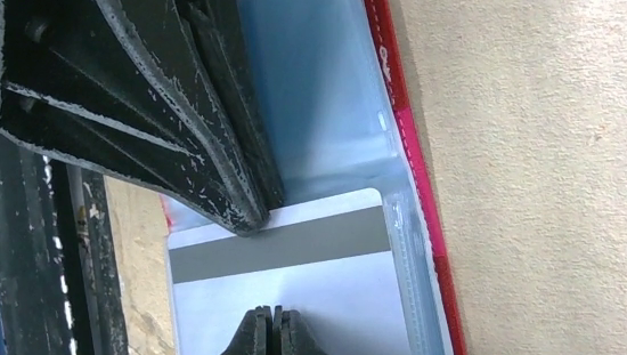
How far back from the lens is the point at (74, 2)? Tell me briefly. 108 millimeters.
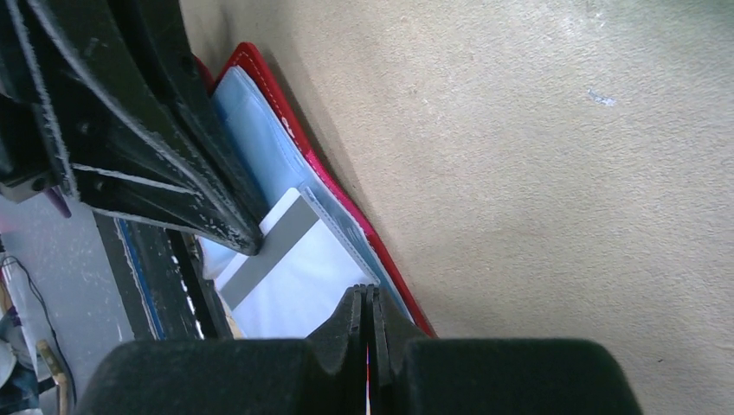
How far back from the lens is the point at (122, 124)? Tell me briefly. 150 millimeters.
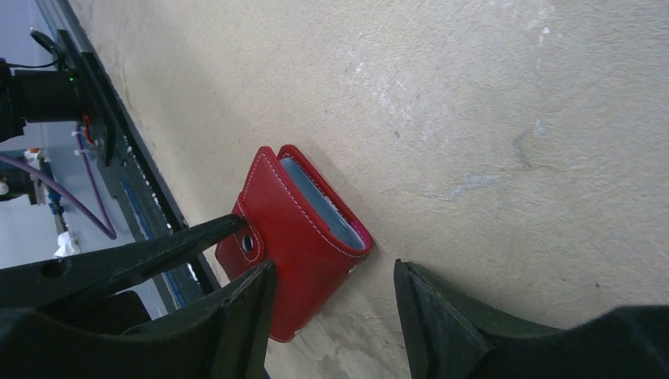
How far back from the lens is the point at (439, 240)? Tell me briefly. 139 millimeters.
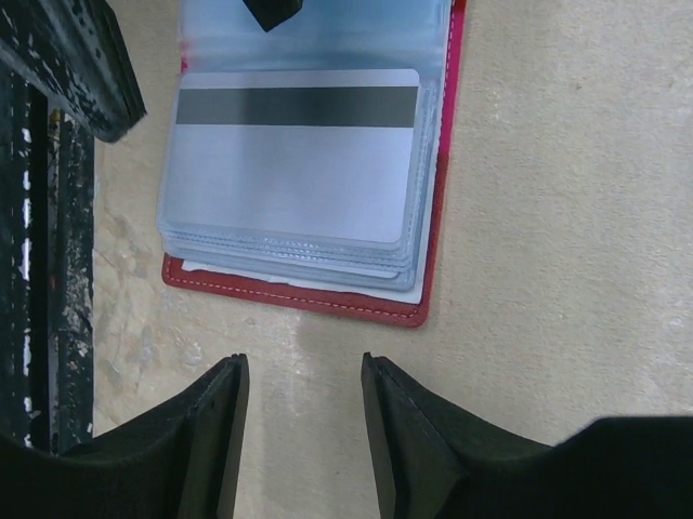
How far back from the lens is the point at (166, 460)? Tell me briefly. 65 millimeters.
